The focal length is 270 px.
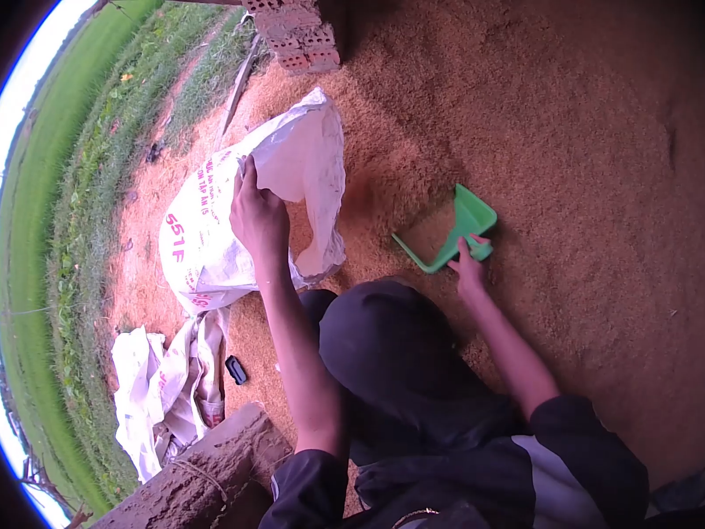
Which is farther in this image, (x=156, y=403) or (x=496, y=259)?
(x=156, y=403)

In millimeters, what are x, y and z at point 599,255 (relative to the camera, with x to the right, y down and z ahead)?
(736, -34, 559)

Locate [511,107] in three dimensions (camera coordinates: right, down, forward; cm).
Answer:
(49.1, -51.1, 64.5)

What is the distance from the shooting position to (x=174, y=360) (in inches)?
40.07

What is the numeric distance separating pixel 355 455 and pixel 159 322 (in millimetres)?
1320

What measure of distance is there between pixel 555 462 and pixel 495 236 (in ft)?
2.102

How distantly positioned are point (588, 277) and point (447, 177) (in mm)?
526

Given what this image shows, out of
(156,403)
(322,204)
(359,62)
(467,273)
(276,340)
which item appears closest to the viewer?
(276,340)

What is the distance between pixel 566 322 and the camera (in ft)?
1.845

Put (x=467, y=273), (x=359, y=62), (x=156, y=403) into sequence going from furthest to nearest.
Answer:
(x=156, y=403) → (x=359, y=62) → (x=467, y=273)

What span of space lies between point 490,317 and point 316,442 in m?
0.363

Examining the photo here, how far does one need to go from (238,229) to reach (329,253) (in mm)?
225

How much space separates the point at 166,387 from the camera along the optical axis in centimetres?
92.7

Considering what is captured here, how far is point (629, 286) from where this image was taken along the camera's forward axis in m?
0.498

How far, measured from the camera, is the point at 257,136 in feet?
1.754

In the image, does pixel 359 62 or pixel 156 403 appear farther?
pixel 156 403

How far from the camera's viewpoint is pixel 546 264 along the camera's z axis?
62.2 cm

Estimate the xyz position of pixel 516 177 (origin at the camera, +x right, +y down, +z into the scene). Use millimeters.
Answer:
(494, -271, 685)

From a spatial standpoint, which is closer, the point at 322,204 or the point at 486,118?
the point at 322,204

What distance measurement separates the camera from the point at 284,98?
28.54 inches

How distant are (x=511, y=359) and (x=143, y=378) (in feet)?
5.625

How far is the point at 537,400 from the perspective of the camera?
320mm

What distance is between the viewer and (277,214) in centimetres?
33.7
